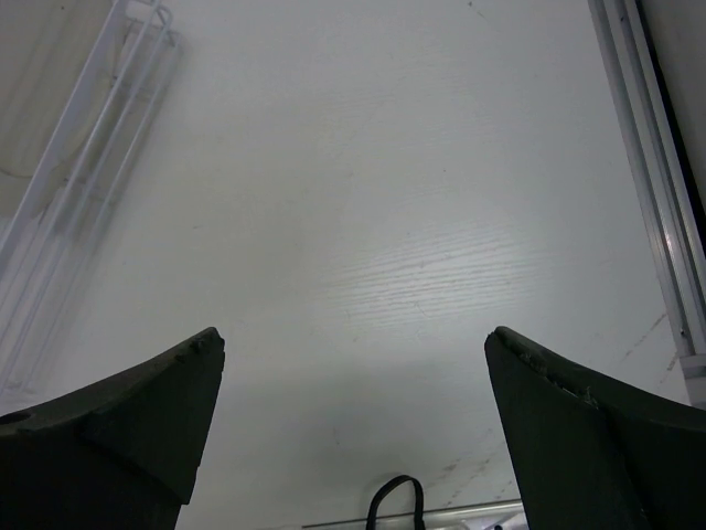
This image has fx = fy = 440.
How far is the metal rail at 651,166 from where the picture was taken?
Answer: 14.8 inches
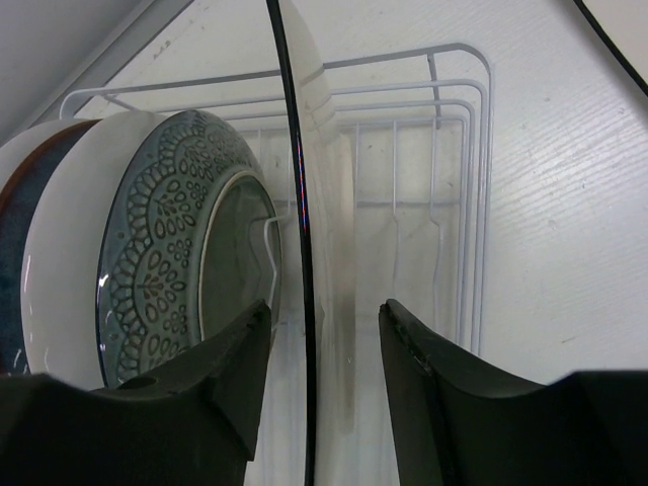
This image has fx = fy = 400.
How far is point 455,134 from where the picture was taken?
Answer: 12.3 inches
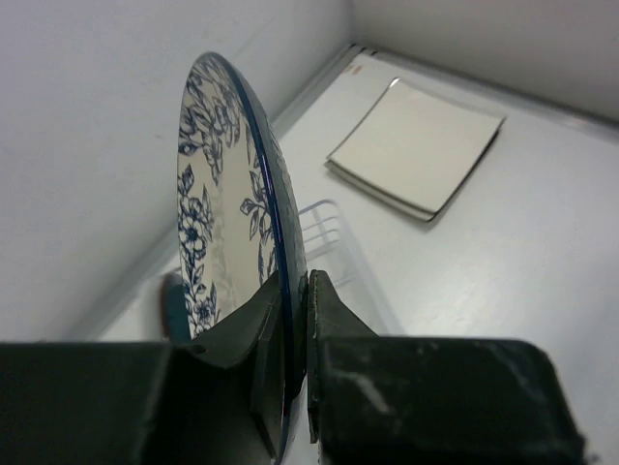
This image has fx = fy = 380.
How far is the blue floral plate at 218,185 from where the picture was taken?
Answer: 8.7 inches
